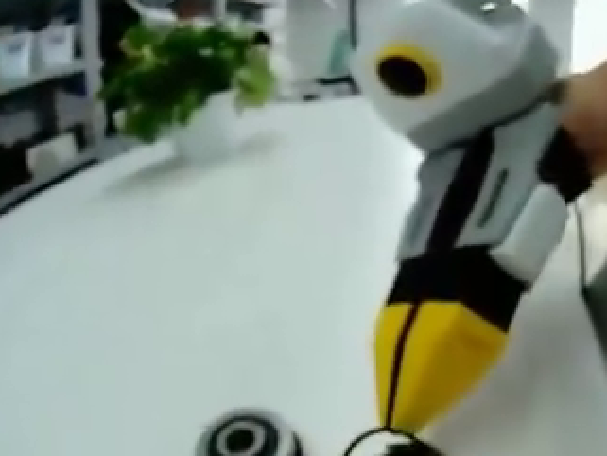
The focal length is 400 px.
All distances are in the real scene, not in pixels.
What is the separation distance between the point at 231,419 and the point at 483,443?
108 millimetres

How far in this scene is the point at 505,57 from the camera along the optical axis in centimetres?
12.5

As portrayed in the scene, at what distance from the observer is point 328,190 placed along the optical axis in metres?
0.48

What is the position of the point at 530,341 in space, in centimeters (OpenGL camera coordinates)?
(12.3, -6.1, -18.8)

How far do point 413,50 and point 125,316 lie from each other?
265mm

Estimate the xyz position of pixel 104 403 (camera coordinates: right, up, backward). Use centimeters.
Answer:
(-12.4, -9.4, -20.1)

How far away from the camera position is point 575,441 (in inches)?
4.85

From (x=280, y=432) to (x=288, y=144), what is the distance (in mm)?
712

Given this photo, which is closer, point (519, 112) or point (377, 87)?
point (519, 112)

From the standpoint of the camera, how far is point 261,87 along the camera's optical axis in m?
0.79

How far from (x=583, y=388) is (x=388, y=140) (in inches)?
24.55

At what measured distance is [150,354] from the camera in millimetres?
239

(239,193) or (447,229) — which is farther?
(239,193)

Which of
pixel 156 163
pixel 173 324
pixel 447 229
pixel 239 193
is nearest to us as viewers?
pixel 447 229

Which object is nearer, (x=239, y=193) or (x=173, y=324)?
(x=173, y=324)

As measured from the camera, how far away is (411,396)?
0.391ft

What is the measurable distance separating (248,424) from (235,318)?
115 mm

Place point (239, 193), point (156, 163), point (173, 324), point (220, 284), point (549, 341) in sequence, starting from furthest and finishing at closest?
point (156, 163) → point (239, 193) → point (220, 284) → point (173, 324) → point (549, 341)

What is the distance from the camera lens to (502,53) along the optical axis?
4.93 inches

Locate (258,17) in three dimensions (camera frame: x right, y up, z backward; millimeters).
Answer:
(-622, 2274, -3976)

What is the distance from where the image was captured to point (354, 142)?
734mm

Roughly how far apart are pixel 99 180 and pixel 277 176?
0.55 metres

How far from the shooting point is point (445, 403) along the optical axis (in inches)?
4.68
